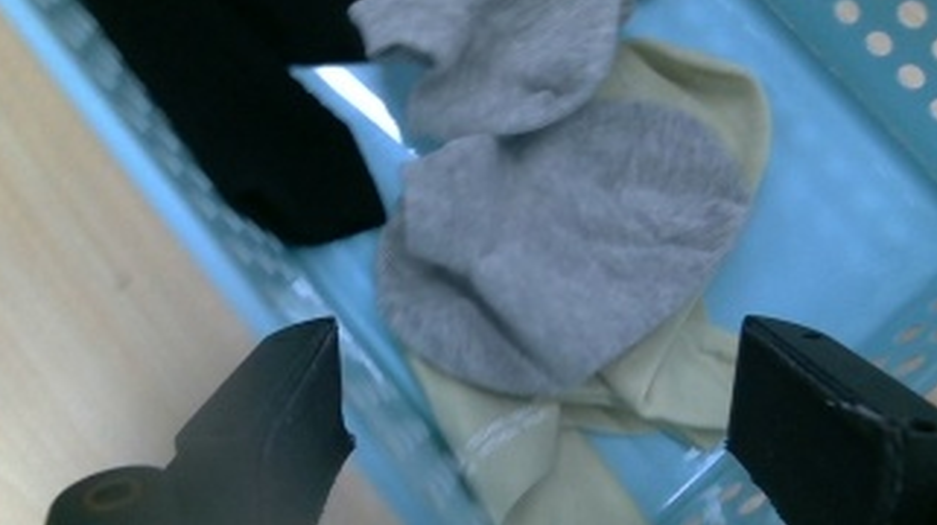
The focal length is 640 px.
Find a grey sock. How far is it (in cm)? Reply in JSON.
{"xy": [561, 234], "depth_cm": 19.8}
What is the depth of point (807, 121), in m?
0.225
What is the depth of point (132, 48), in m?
0.198
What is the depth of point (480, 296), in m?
0.197
